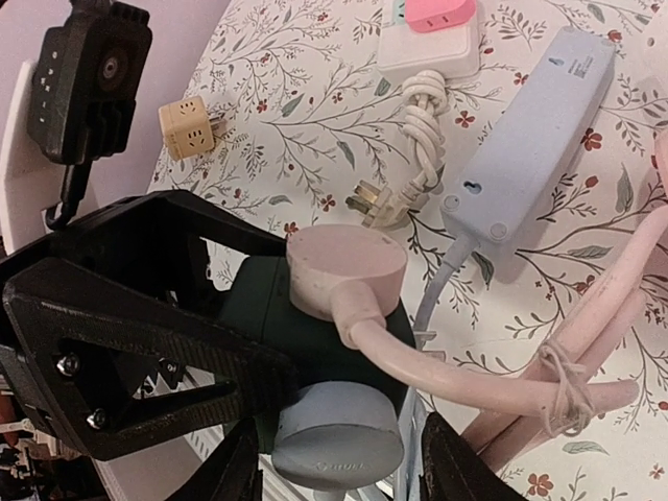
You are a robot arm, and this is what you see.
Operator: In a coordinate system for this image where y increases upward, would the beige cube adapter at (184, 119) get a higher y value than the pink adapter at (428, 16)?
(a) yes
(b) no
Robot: b
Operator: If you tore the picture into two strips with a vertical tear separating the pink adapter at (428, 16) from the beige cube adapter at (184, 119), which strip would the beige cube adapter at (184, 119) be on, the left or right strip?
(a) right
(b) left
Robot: b
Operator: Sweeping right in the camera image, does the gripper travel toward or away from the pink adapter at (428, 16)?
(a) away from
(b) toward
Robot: b
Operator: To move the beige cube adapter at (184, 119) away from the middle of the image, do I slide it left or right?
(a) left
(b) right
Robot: a
